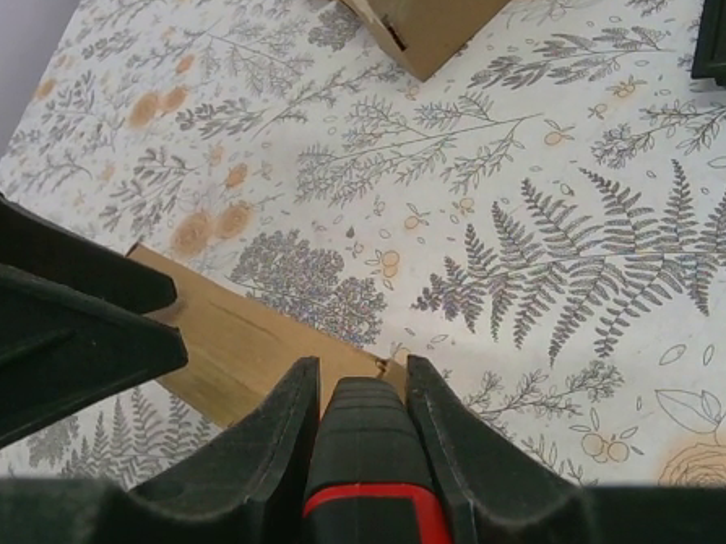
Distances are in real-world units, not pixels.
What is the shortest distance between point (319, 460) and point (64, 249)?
21.3cm

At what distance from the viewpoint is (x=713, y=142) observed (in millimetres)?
288

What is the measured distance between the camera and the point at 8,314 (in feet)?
0.60

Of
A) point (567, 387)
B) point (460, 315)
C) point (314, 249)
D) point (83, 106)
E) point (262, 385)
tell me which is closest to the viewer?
point (262, 385)

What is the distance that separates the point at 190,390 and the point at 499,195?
7.28 inches

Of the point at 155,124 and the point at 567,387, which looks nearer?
the point at 567,387

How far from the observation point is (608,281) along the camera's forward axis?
0.945 feet

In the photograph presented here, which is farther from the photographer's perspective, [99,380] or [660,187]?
[660,187]

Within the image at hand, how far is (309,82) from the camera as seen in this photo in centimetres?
46.8

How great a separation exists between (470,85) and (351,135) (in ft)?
0.27

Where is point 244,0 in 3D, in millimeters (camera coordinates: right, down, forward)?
(-104, -239, 568)

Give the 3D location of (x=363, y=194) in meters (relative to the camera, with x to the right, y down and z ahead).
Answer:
(0.000, -0.048, 0.393)

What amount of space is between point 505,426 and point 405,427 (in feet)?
0.65

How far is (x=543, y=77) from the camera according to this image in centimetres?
35.6

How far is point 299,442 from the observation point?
10.0 centimetres

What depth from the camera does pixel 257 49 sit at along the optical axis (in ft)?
1.72

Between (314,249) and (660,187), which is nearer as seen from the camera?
(660,187)

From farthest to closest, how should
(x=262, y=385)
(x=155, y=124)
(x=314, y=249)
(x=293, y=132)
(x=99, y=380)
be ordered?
(x=155, y=124) → (x=293, y=132) → (x=314, y=249) → (x=262, y=385) → (x=99, y=380)

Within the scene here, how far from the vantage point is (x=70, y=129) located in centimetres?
65.1

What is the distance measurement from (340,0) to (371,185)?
182 mm

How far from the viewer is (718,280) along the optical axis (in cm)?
26.3

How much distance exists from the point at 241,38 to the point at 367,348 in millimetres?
330

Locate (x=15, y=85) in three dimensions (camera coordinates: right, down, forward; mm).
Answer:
(-413, -222, 764)
